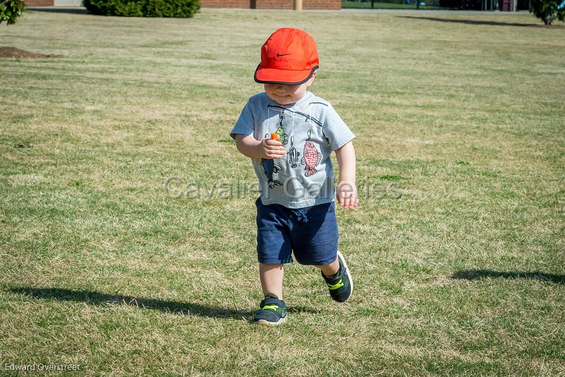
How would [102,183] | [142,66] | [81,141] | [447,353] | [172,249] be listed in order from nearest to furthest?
[447,353]
[172,249]
[102,183]
[81,141]
[142,66]

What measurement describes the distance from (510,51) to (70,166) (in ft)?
62.7

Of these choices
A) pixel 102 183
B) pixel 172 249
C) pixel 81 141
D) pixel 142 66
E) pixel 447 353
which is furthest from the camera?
pixel 142 66

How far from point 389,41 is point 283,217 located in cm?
2264

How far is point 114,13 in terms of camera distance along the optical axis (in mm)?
29656

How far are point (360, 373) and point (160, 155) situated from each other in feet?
15.2

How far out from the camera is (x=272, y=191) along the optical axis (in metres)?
3.40

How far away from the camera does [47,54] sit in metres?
16.4

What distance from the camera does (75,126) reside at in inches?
328

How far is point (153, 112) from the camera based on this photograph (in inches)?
380

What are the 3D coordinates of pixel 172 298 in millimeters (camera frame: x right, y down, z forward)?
(-658, 658, 3807)

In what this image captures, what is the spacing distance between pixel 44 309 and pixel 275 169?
1.51 m

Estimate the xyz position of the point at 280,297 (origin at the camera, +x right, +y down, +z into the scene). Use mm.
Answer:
(-11, 609, 3543)

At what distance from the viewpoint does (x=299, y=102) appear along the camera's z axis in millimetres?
3359

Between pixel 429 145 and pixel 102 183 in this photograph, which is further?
pixel 429 145

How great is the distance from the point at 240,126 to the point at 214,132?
5056 mm

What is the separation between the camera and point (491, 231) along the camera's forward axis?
5.09 m

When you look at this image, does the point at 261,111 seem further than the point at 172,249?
No

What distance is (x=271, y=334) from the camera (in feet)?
11.0

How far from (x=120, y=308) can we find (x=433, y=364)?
1.74m

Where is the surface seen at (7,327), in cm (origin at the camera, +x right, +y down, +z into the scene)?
(-144, 73, 333)

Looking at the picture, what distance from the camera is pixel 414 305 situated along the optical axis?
3770 mm
